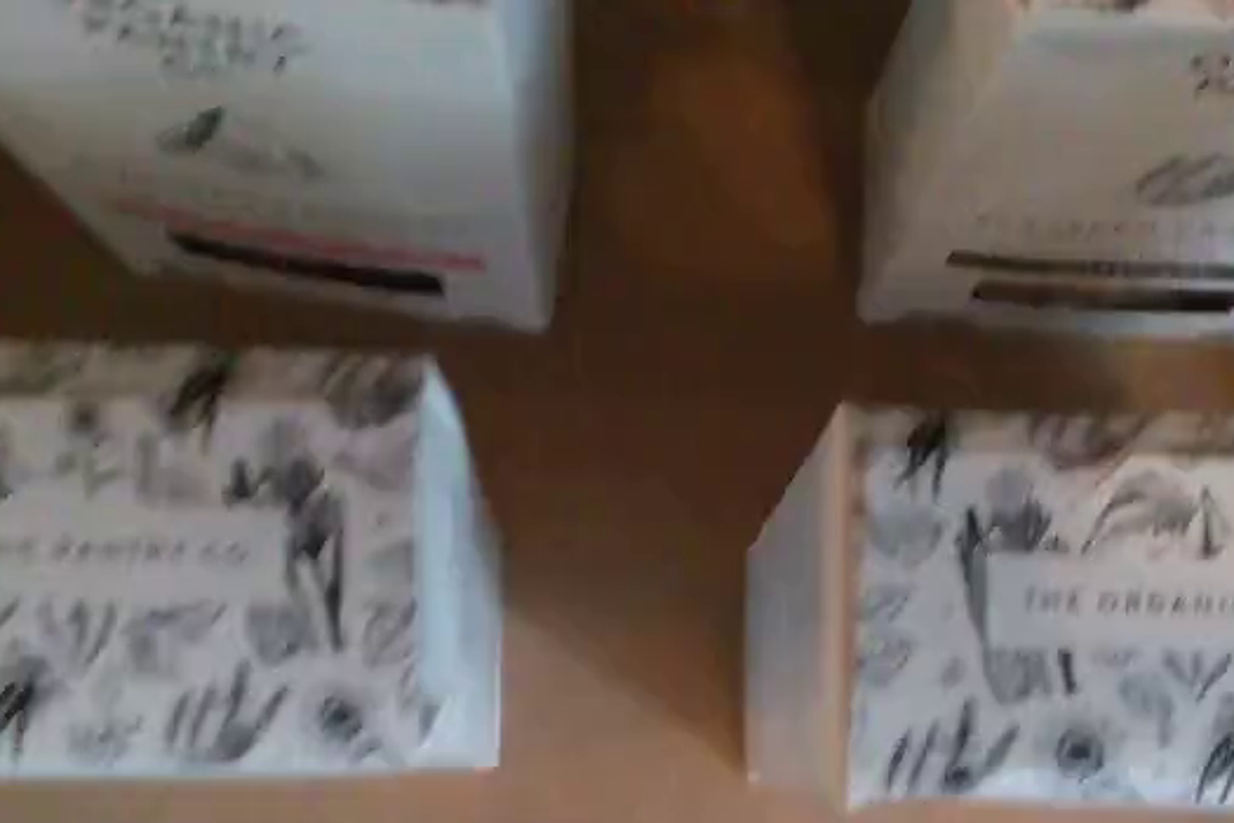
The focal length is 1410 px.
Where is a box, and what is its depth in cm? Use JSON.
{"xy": [200, 560], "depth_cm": 21.4}
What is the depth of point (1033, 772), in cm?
21.9
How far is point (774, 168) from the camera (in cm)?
42.3
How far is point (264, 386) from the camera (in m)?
0.22
